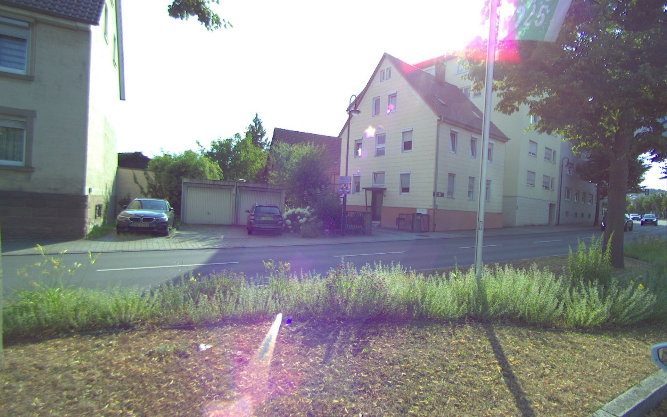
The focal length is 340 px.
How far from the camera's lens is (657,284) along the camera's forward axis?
5.85m

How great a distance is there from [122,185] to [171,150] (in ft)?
12.3

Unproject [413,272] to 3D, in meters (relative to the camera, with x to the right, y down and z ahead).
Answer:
(1.63, 1.24, 7.17)

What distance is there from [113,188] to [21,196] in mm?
9680

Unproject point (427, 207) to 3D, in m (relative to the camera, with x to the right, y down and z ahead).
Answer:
(5.84, -0.24, 21.84)

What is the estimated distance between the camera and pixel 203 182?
19965 mm

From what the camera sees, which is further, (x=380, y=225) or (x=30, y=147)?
(x=380, y=225)

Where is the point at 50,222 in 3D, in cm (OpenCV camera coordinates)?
(-960, 36, 1149)

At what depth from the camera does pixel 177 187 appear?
69.0 ft

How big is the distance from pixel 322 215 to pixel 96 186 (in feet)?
32.9

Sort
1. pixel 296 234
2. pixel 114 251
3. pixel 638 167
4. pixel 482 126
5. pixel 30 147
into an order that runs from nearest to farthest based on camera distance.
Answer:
pixel 482 126
pixel 114 251
pixel 30 147
pixel 296 234
pixel 638 167

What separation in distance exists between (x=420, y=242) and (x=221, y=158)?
30.1m

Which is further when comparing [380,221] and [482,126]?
[380,221]

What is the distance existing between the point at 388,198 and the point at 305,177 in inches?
276

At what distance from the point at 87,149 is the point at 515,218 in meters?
30.5

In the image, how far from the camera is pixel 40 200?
445 inches

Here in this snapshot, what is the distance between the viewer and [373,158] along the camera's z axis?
25631mm

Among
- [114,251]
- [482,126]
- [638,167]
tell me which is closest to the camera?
[482,126]

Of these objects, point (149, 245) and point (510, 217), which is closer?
point (149, 245)

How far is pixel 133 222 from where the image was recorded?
43.3 ft

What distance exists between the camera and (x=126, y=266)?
784cm

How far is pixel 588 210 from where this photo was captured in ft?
153

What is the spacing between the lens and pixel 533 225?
95.7 ft
